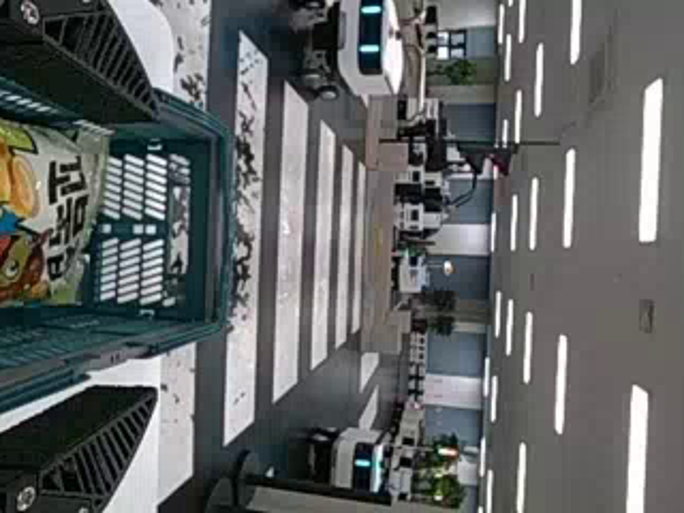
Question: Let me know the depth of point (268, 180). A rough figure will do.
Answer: approx. 295 centimetres

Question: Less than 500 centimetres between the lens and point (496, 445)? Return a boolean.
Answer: false

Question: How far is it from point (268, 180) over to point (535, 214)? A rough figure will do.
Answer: approx. 633 centimetres

